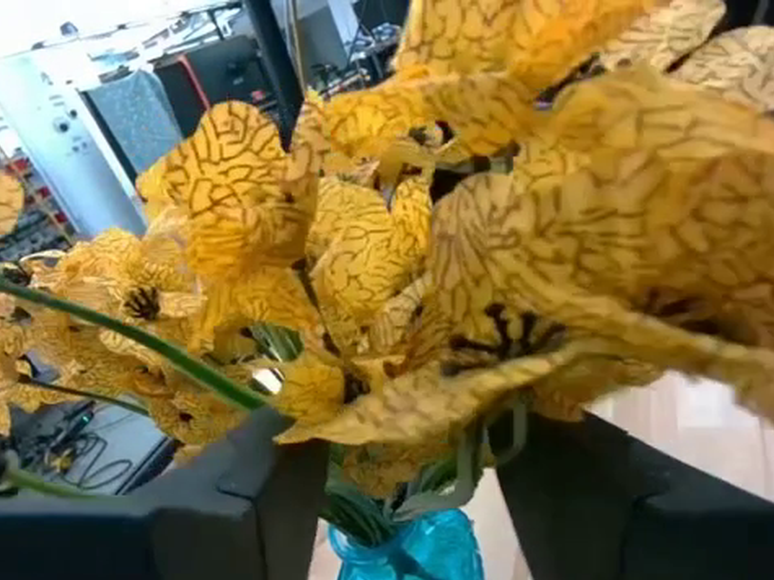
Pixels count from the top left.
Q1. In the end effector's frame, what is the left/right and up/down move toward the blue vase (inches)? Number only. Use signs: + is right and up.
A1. 0.9, -5.6

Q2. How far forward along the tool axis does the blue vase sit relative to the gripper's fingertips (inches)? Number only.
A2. 3.7

